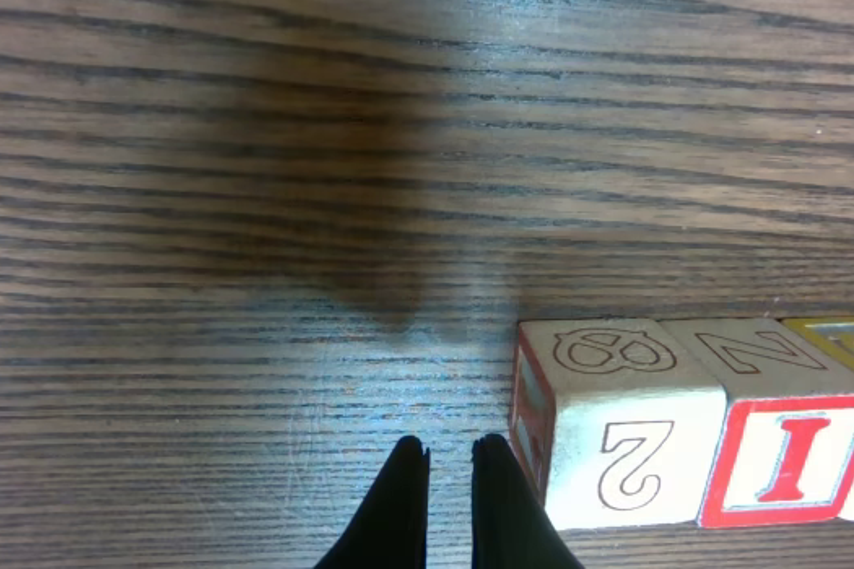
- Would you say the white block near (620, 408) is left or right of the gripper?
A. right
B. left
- A
